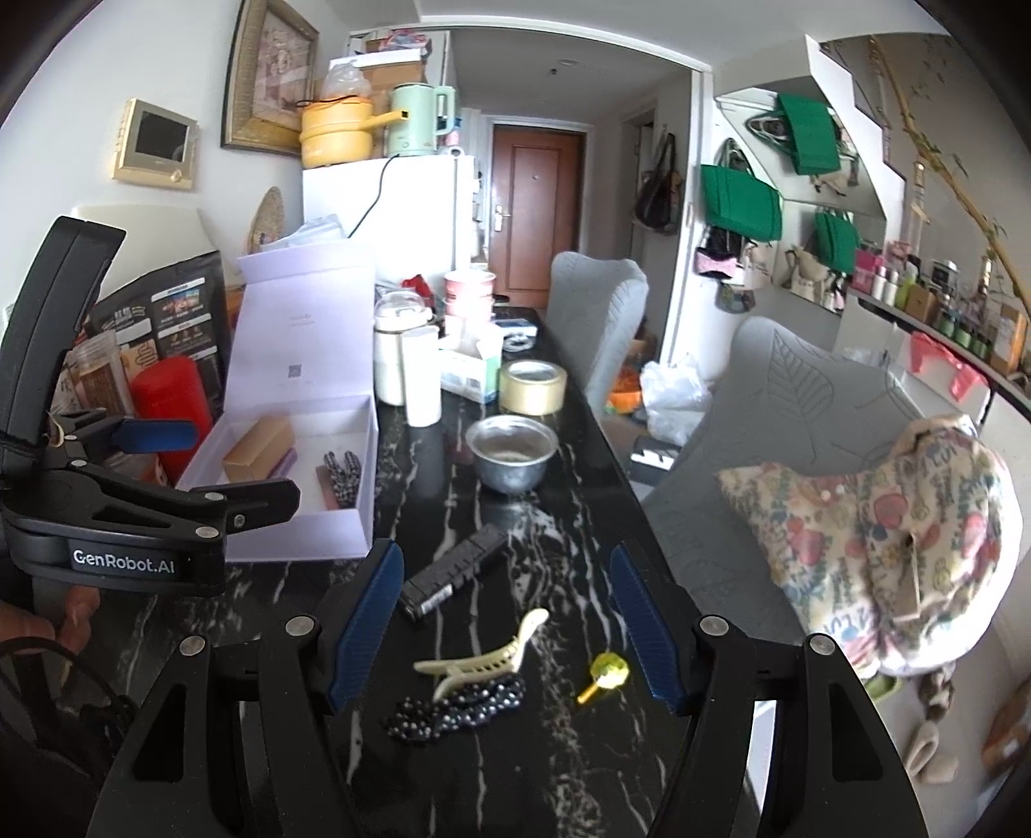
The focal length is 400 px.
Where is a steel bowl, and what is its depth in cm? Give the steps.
Location: (513, 449)
Endpoints: (467, 431), (545, 470)
Size in the image = √((545 − 467)² + (470 − 431)²) = 87 px
Physical size ≈ 9.8 cm
Depth = focal length × physical size ÷ size in the image = 400 × 9.8 ÷ 87 = 45.1 cm
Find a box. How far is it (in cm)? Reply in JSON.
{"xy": [302, 350], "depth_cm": 49.3}
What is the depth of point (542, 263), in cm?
376.7
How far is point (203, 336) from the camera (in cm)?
42.6
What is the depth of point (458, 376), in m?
0.61
